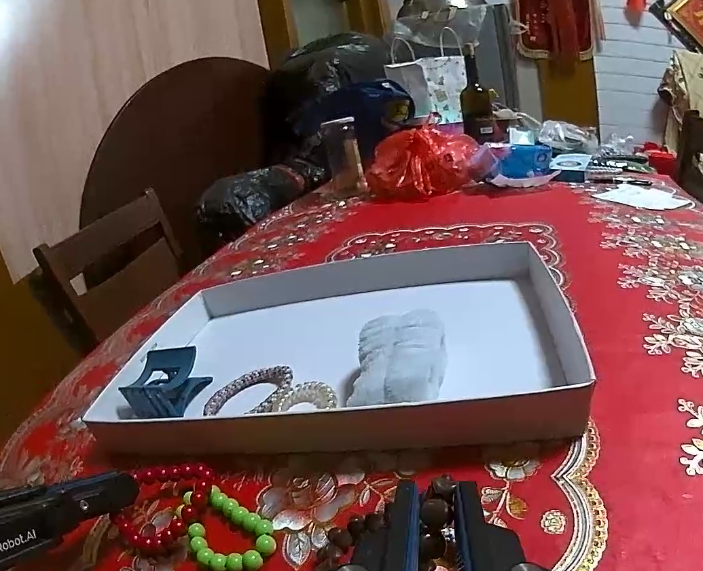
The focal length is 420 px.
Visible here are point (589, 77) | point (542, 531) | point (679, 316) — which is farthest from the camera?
point (589, 77)

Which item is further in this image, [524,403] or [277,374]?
[277,374]

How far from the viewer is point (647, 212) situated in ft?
1.626

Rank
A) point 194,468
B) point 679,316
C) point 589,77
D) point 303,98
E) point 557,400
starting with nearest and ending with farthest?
point 557,400 → point 194,468 → point 679,316 → point 303,98 → point 589,77

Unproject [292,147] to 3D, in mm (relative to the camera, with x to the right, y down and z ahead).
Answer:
(-232, -523, 1514)

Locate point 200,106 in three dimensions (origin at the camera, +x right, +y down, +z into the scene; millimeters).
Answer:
(-536, -640, 1304)

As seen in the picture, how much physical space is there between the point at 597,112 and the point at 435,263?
8.564 ft

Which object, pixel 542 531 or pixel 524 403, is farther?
pixel 524 403

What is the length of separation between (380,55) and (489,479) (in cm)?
157.6

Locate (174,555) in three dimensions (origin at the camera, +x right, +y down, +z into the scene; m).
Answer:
(-0.099, 0.129, 0.170)

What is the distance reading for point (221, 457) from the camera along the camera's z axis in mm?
233

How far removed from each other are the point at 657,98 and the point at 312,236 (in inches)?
104.56

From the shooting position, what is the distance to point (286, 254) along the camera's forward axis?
608 mm

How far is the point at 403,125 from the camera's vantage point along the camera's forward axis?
3.169 feet

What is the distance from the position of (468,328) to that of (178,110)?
4.312ft

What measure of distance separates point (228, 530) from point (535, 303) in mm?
269

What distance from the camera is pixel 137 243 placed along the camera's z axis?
3.247ft

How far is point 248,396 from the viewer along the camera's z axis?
281 mm

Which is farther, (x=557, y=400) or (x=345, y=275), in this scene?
(x=345, y=275)

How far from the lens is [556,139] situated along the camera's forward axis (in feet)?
2.978

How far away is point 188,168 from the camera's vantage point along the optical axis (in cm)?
126.3

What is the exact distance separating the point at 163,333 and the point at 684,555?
420mm

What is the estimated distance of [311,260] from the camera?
0.542 meters
